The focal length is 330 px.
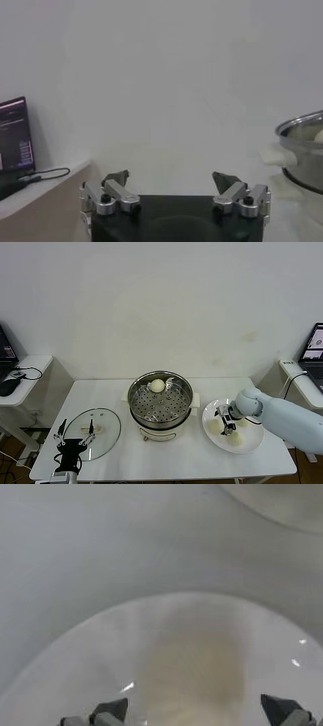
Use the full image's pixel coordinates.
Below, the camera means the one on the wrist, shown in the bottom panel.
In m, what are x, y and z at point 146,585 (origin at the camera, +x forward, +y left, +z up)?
(0.261, 0.011, 0.015)

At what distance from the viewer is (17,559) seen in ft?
0.81

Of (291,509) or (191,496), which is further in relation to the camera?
(191,496)

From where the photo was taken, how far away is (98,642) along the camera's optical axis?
23.1 centimetres

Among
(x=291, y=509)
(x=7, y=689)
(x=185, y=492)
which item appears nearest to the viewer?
(x=7, y=689)

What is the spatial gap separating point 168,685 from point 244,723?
72mm

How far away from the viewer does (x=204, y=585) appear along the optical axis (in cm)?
27.0

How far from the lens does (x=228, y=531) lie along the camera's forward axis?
0.909 feet

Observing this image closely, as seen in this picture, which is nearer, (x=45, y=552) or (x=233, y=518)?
(x=45, y=552)

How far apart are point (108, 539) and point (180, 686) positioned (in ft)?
0.41

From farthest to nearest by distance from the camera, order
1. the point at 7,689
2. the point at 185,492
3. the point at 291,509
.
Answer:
the point at 185,492 > the point at 291,509 > the point at 7,689

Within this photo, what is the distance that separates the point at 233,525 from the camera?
0.28 meters

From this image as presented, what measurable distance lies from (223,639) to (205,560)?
67mm

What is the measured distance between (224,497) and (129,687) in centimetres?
17.3

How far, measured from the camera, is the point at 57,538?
253 mm

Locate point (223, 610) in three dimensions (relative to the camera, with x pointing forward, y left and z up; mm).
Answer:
(244, -46, -4)

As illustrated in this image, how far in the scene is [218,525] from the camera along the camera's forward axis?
27.6 centimetres

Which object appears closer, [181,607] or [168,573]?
[181,607]

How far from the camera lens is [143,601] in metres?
0.23

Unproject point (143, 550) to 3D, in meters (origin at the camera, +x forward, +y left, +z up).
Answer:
(0.264, 0.014, 0.042)

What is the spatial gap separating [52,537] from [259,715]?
214mm

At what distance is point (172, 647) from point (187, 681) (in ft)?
0.10

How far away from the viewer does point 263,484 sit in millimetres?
234
